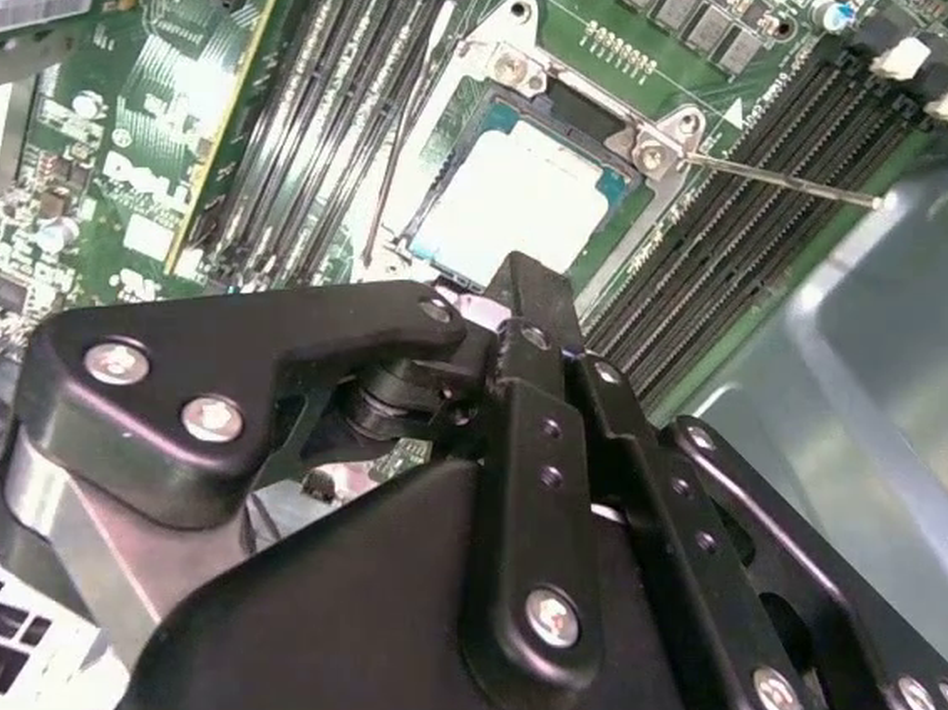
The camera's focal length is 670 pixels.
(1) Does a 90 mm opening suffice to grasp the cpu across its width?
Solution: yes
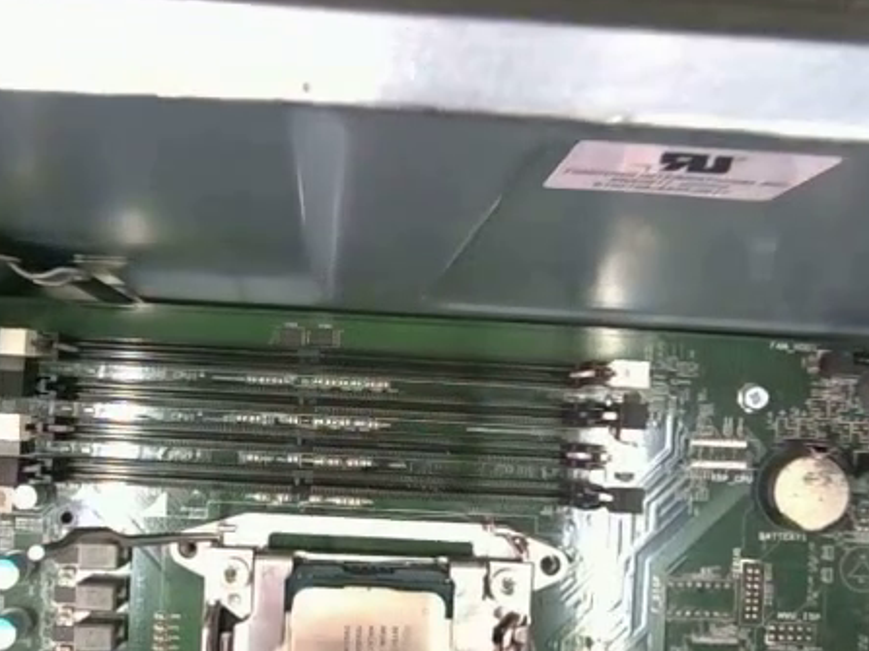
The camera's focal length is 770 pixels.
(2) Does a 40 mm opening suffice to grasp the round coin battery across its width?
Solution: yes
